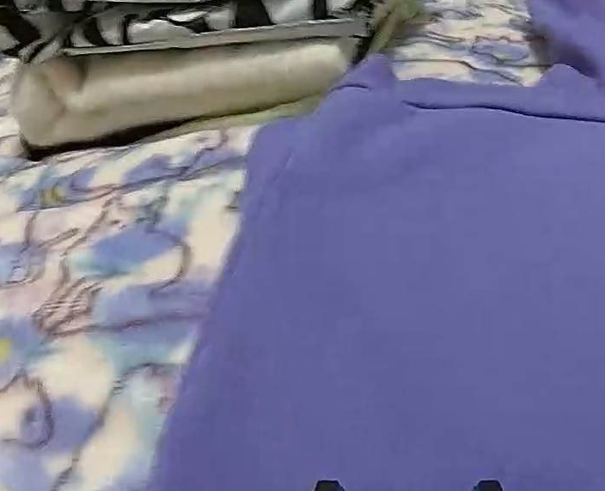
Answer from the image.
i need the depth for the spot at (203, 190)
roughly 282 millimetres

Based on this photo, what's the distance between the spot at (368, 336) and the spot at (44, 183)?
roughly 283 millimetres

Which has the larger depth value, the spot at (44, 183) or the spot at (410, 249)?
the spot at (44, 183)

